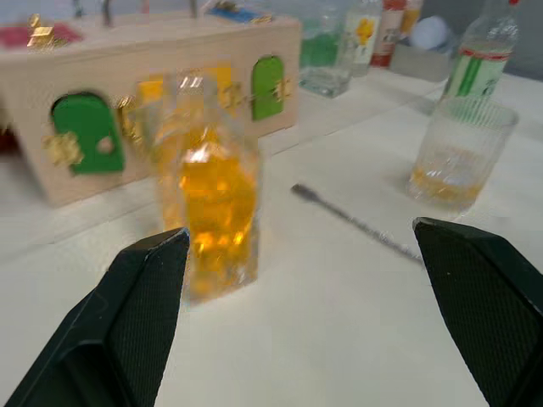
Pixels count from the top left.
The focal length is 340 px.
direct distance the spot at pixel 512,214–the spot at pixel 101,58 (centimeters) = 40.2
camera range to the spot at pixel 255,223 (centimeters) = 22.2
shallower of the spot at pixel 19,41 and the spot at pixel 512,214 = spot at pixel 19,41
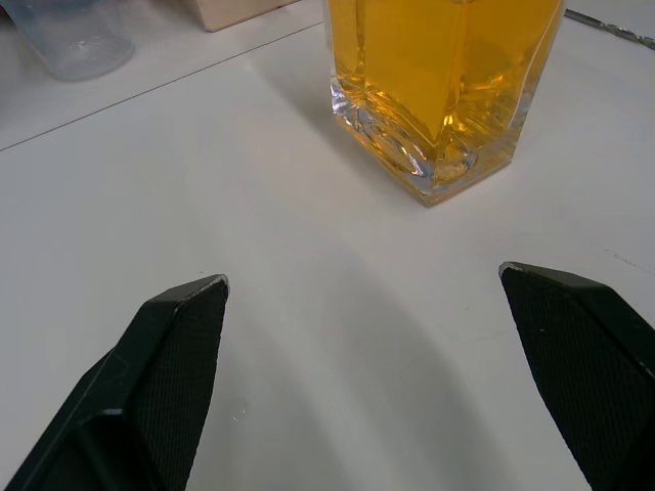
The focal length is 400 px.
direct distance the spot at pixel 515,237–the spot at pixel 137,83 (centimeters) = 26.1
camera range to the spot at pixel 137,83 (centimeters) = 27.7
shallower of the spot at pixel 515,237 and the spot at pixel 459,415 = spot at pixel 459,415
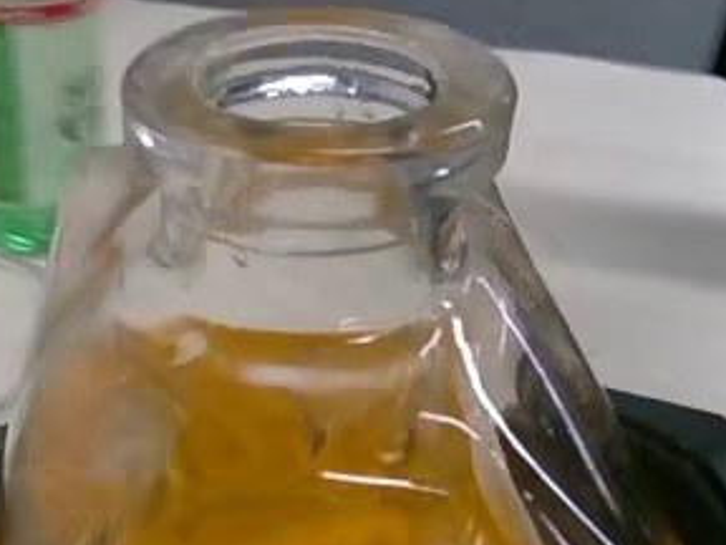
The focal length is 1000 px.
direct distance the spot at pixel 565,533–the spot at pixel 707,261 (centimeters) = 39.8
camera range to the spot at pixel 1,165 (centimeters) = 36.7
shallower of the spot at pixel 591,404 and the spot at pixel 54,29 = spot at pixel 591,404
